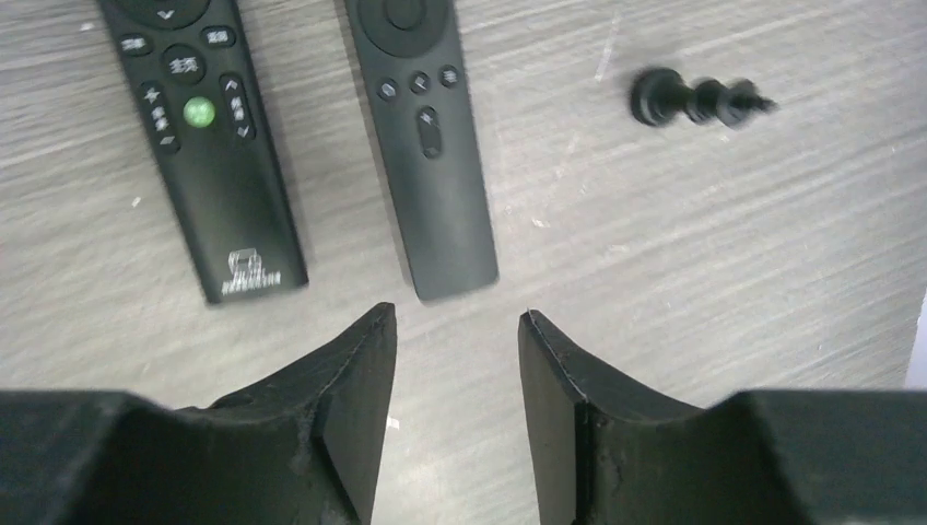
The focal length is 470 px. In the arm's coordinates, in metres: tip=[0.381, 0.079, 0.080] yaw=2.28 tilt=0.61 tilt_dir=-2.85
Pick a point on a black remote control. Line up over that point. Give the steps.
Black remote control: pixel (178, 37)
Where the gripper would land: (422, 260)
Gap right in the image ~ -0.079 m
Gap up in the image ~ 0.085 m
Image right, in the arm's axes = (cos(yaw), sin(yaw)) = (cos(2.28), sin(2.28)) = (-0.651, 0.759)
Image up, in the arm's axes = (-sin(yaw), cos(yaw)) = (-0.759, -0.651)
Move = gap right * image right + gap up * image up = -0.079 * (-0.651, 0.759) + 0.085 * (-0.759, -0.651) = (-0.013, -0.115) m
New position = tip + move = (0.381, 0.079) + (-0.013, -0.115) = (0.368, -0.036) m
Distance to move = sqrt((-0.013)**2 + (-0.115)**2) = 0.116 m
Already lined up (within 0.02 m)? 0.116 >= 0.02, so no
